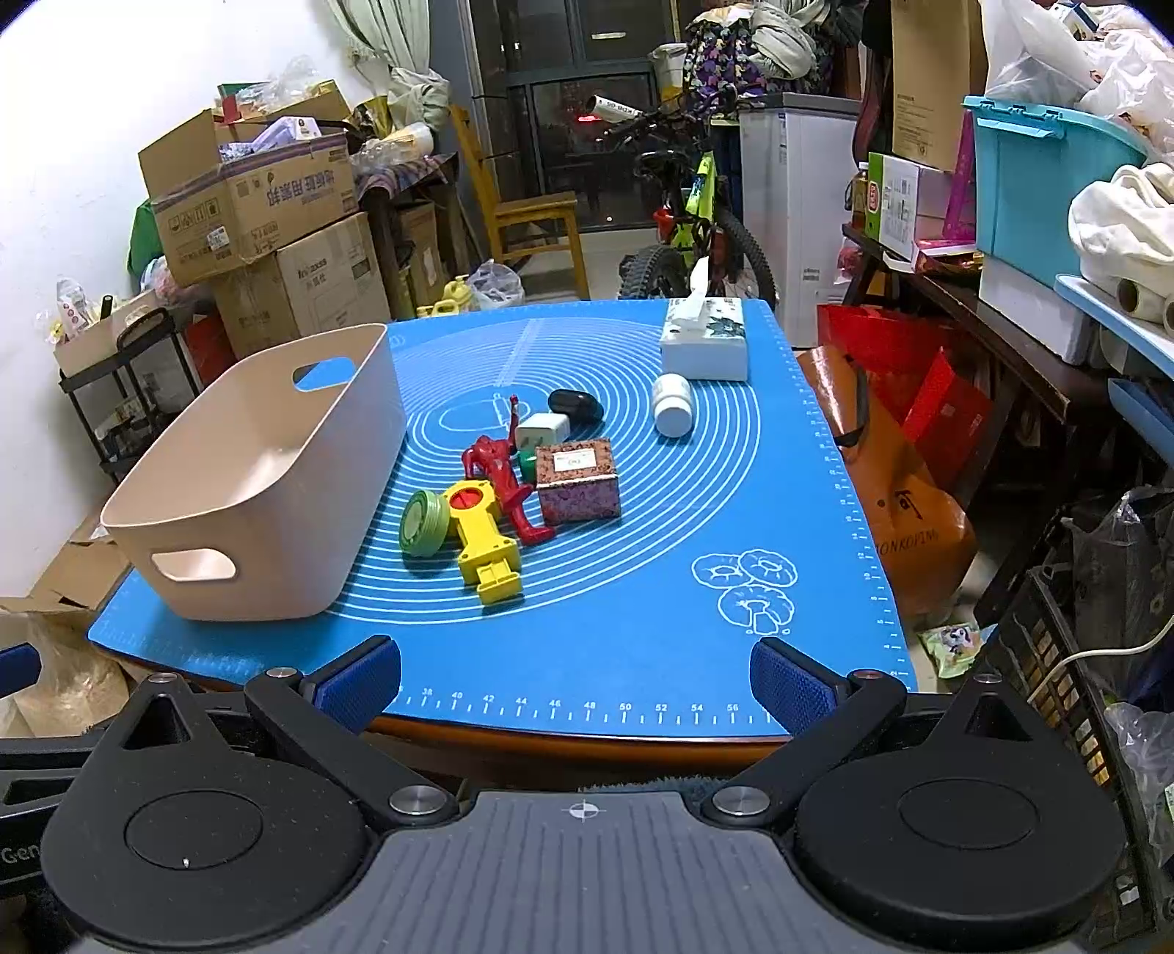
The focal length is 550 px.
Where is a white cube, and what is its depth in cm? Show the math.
Pixel: (540, 428)
Edge pixels: (515, 435), (569, 424)
Size in the image = sqrt((569 - 515)**2 + (435 - 424)**2) = 55 px
Actual size ~ 5.0 cm
Distance = focal length * actual size / size in the image = 550 * 5.0 / 55 = 50.0 cm
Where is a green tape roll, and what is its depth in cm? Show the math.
Pixel: (424, 523)
Edge pixels: (420, 560), (429, 489)
Size in the image = sqrt((429 - 420)**2 + (560 - 489)**2) = 72 px
Actual size ~ 5.2 cm
Distance = focal length * actual size / size in the image = 550 * 5.2 / 72 = 39.7 cm
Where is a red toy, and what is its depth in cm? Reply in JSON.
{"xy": [503, 474], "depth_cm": 42.3}
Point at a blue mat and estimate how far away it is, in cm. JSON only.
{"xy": [646, 588], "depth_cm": 35.7}
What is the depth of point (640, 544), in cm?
38.9
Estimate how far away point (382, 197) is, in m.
1.22
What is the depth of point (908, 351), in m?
1.00
